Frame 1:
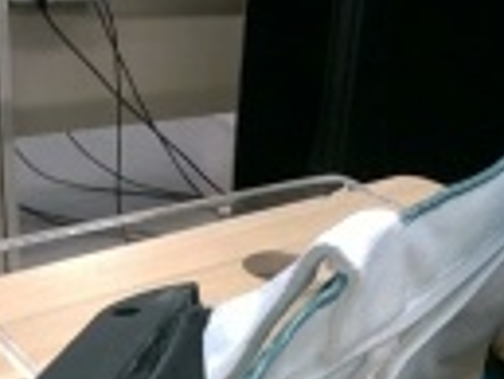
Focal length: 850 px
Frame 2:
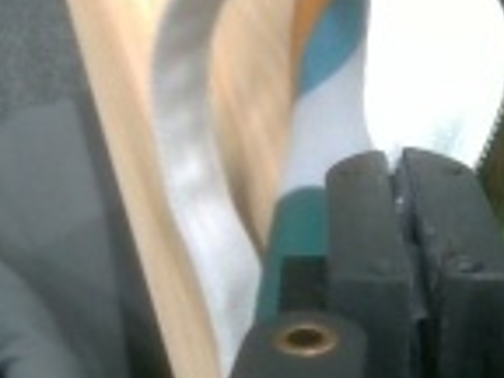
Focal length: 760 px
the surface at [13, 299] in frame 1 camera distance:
53 centimeters.
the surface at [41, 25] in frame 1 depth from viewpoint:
173 centimeters.
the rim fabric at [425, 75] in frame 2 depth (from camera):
14 centimeters.
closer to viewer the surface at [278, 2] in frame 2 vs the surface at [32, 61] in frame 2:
The surface at [278, 2] in frame 2.
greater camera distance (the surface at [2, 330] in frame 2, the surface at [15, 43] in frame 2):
The surface at [15, 43] in frame 2.
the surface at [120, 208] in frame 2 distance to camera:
34 centimeters.
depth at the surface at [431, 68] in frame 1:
151 centimeters.
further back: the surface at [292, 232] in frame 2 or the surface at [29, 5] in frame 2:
The surface at [29, 5] in frame 2.
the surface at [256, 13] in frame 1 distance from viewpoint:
153 centimeters.
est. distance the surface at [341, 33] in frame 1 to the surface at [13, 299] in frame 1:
112 centimeters.
